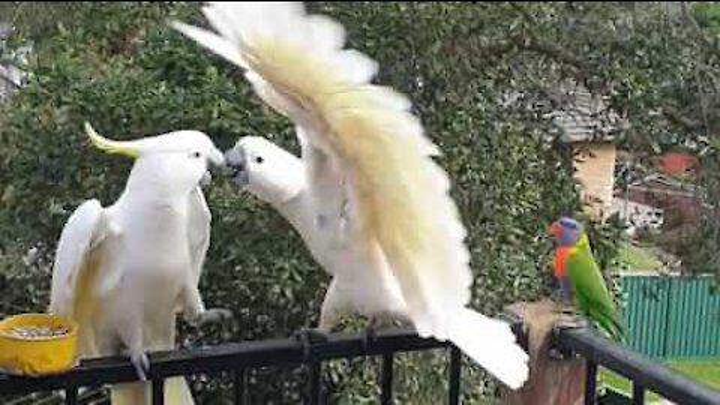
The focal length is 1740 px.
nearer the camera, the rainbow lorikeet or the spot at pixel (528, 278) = rainbow lorikeet
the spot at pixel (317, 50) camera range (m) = 2.0
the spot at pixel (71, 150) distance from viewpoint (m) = 3.6
